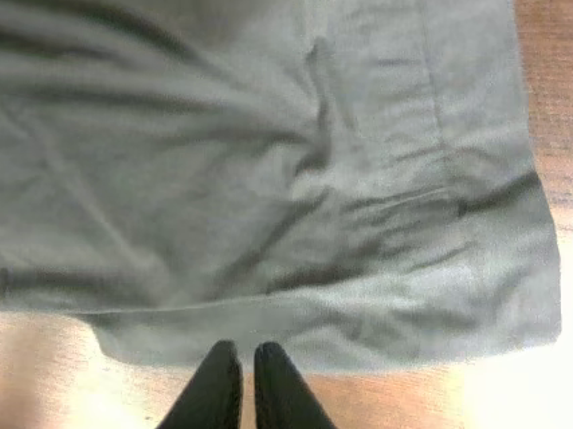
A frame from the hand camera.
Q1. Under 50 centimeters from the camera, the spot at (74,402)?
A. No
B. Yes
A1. B.

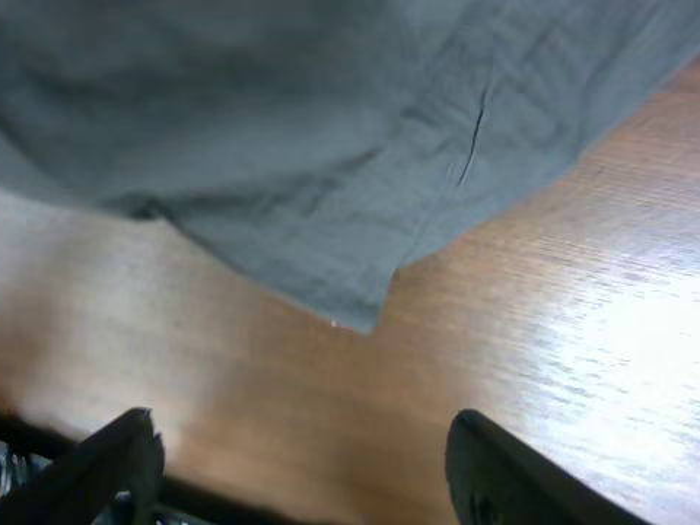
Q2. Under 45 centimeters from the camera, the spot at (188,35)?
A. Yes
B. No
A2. A.

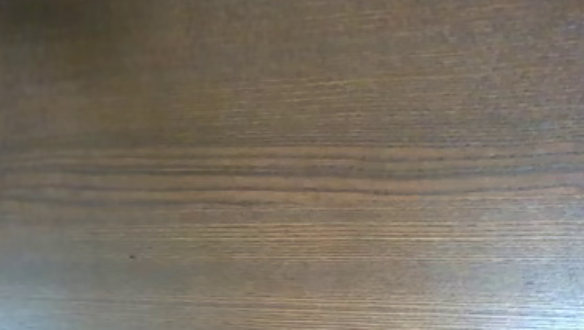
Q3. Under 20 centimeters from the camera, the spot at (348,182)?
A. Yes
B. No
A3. B.

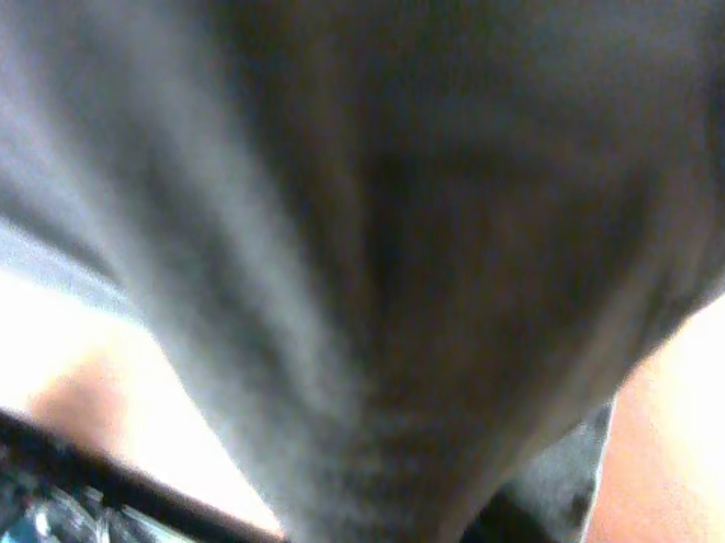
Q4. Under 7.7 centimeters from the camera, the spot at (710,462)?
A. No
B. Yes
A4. A.

